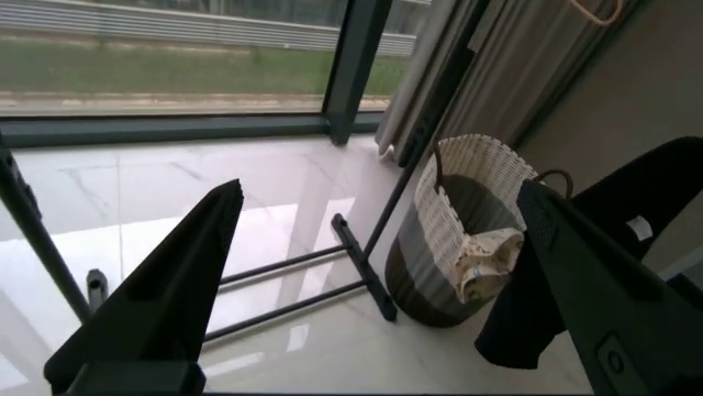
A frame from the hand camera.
Order the spot at pixel column 132, row 210 and the spot at pixel column 232, row 365 by distance to the camera: which is closest?
A) the spot at pixel column 132, row 210
B) the spot at pixel column 232, row 365
B)
What is the depth value of the spot at pixel column 48, row 51?
A) 24 centimeters
B) 51 centimeters
C) 108 centimeters
C)
Can you tell how far the spot at pixel column 469, row 354 is from the camera?
A) 462 centimeters
B) 105 centimeters
C) 221 centimeters
B)
Need the farther of the spot at pixel column 341, row 351 and the spot at pixel column 361, row 273 from the camera.
A) the spot at pixel column 361, row 273
B) the spot at pixel column 341, row 351
A)
How much distance separates the camera from the spot at pixel column 245, row 278?
A) 109 centimeters
B) 213 centimeters
C) 417 centimeters
D) 56 centimeters
A)
How much distance lies between the spot at pixel column 341, row 351 and the spot at pixel column 132, row 210, point to point?
A) 82 centimeters
B) 45 centimeters
C) 149 centimeters
A)
